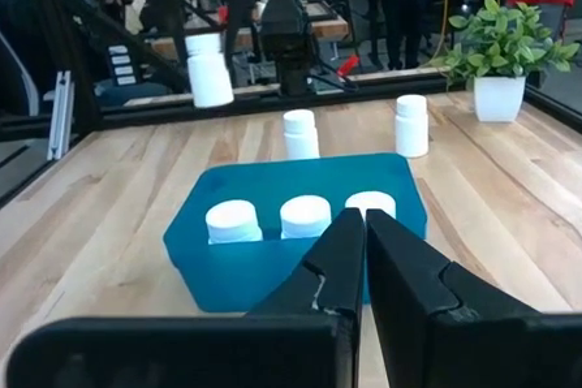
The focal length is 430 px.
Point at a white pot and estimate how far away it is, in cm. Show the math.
Position in the image: (499, 90)
Edges: (474, 99), (522, 99)
Span in pixels = 522 - 474 = 48 px
Physical span: about 6.4 cm
Distance from the camera = focal length * physical span / span in pixels = 430 * 6.4 / 48 = 57.3 cm
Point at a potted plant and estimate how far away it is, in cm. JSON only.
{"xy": [505, 48], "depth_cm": 55.4}
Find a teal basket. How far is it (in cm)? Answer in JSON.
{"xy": [233, 272], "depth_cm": 29.1}
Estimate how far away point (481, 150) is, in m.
0.531
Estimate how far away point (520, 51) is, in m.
0.544
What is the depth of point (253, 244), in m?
0.281
